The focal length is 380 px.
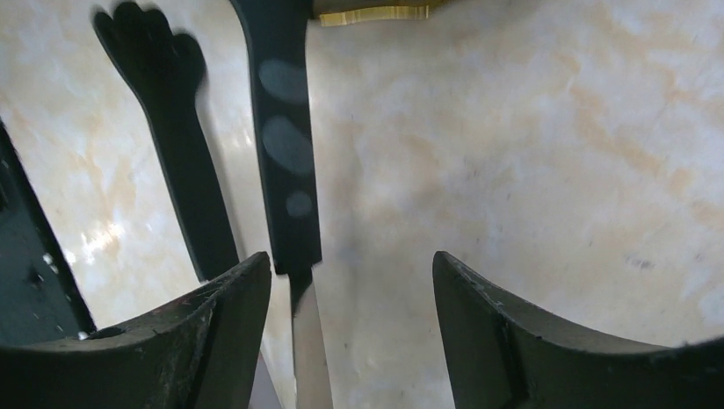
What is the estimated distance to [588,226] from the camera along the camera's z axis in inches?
6.03

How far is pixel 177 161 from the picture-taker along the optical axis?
0.575 ft

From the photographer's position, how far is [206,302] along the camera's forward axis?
0.093m

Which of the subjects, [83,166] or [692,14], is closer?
[692,14]

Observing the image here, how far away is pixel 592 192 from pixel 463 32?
8.7 cm

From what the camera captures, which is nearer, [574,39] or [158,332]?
[158,332]

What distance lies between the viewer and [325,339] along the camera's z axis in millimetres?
167

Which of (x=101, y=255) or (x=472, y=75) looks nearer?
(x=472, y=75)

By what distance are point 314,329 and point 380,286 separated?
3.4 cm

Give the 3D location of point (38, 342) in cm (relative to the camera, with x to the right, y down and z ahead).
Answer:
(-16.2, 6.9, 18.8)

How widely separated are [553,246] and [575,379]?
4.46 inches

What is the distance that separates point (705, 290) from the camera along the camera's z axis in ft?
0.476

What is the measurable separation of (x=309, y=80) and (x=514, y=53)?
0.090m

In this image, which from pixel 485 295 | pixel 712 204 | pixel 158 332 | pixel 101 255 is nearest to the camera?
pixel 158 332

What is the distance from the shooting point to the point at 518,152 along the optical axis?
159mm

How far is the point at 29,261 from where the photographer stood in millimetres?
191

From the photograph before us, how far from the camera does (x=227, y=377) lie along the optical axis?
0.318 ft

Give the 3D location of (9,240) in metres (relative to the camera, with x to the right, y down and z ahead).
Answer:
(-0.182, 0.018, 0.193)

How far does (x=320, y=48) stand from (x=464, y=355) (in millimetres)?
142

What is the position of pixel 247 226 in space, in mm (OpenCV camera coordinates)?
(-53, 10, 176)

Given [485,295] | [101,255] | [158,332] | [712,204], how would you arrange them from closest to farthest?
[158,332] < [485,295] < [712,204] < [101,255]

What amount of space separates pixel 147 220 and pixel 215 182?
0.041m

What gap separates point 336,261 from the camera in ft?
0.553
